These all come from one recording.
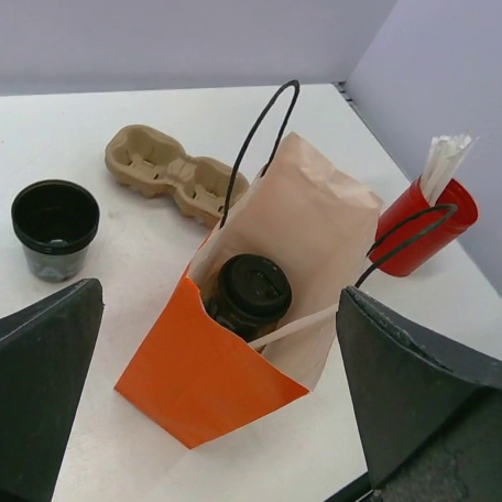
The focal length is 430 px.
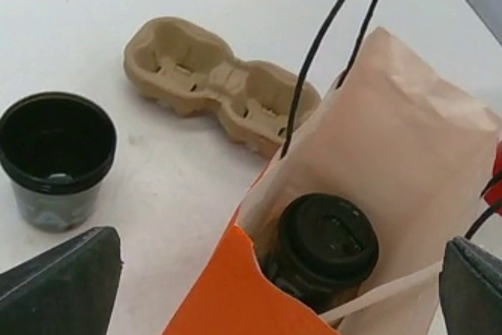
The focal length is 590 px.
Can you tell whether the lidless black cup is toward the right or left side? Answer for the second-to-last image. left
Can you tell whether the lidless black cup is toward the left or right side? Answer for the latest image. left
